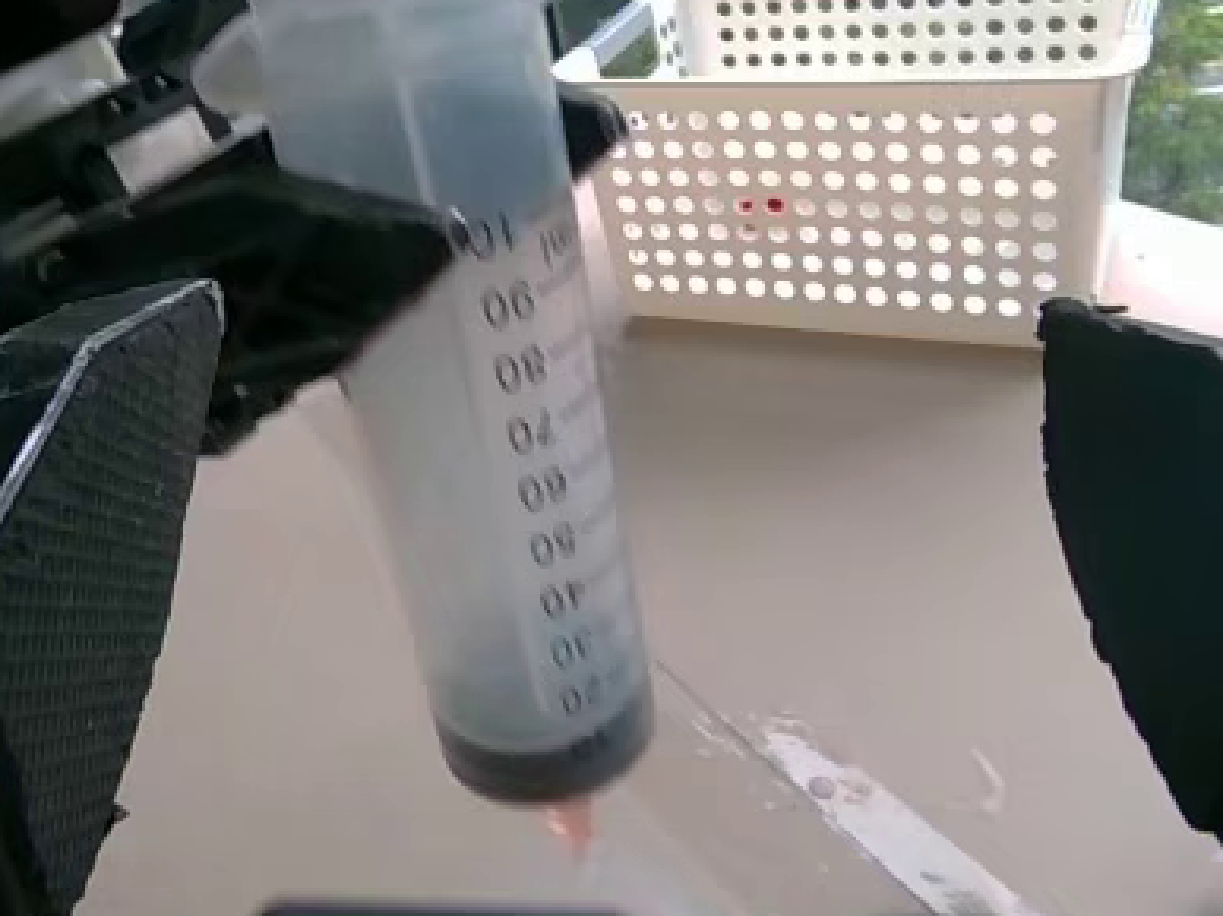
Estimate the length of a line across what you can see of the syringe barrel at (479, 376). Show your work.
Actual size ≈ 4.3 cm
Edge pixels: (350, 393), (594, 361)
Size in pixels = √((594 - 350)² + (393 - 361)²) = 246 px
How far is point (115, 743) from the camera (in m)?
0.078
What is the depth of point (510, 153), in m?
0.196
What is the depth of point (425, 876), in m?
0.382
